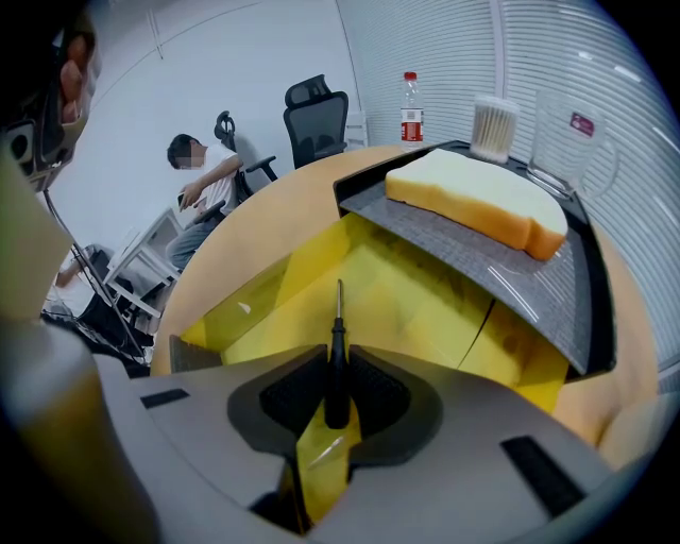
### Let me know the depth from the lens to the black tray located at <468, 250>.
3.0 in

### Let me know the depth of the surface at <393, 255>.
6.2 in

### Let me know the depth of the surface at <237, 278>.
7.4 in

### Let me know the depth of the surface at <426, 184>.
3.7 in

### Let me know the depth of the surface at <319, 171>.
15.5 in

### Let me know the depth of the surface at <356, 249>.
6.7 in

